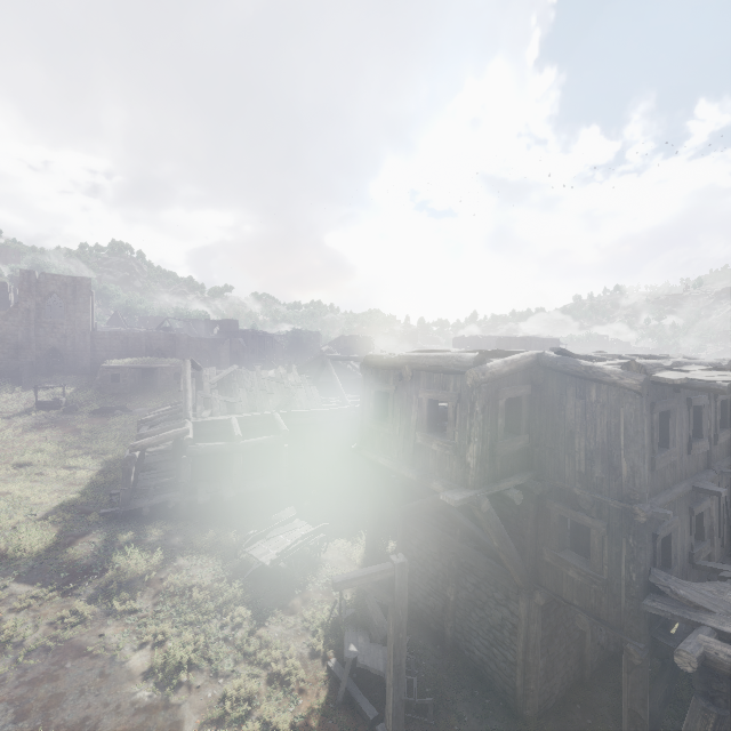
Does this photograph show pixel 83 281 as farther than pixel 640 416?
Yes

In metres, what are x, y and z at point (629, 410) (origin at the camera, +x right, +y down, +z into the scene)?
(5.54, 0.95, 7.66)

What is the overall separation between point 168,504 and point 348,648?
10778 millimetres

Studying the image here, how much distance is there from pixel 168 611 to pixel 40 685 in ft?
10.3

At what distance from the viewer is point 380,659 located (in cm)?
977

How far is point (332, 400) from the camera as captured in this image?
85.6 ft

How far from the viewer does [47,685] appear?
873 cm

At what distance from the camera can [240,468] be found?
17.9 metres

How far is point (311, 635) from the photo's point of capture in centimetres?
1114

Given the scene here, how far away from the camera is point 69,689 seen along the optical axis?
8711 mm

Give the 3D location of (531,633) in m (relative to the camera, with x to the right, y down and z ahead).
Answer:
(4.15, 6.69, 9.13)

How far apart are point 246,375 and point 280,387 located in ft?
7.86

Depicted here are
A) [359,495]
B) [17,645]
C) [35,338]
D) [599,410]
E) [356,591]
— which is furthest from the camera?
[35,338]

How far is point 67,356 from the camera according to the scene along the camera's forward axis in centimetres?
4059

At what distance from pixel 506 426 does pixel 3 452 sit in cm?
2875

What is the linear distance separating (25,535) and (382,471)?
12.9m

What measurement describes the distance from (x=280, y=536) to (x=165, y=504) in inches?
294

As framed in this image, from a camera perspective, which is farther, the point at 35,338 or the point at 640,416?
the point at 35,338

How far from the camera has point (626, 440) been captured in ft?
25.2

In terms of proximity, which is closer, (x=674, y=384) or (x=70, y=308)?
(x=674, y=384)

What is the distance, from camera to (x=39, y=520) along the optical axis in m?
14.7

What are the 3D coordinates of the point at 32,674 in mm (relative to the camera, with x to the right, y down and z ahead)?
(-8170, 7581, 8969)

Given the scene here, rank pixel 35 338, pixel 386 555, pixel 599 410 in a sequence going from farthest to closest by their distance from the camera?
pixel 35 338 → pixel 386 555 → pixel 599 410
